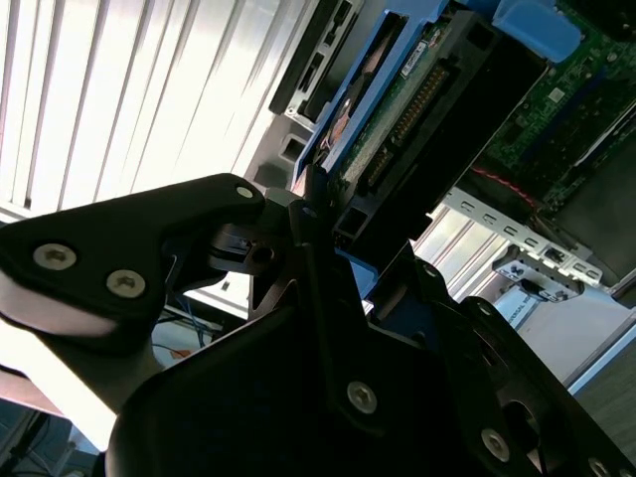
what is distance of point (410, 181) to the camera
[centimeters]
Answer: The depth is 11.3 cm.
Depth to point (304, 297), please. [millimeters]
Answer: Roughly 87 mm.
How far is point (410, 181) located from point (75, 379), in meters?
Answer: Just about 0.092 m.
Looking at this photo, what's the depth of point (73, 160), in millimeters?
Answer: Close to 475 mm.
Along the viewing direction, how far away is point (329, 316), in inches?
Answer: 3.2 in.
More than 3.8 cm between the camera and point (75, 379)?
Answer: yes
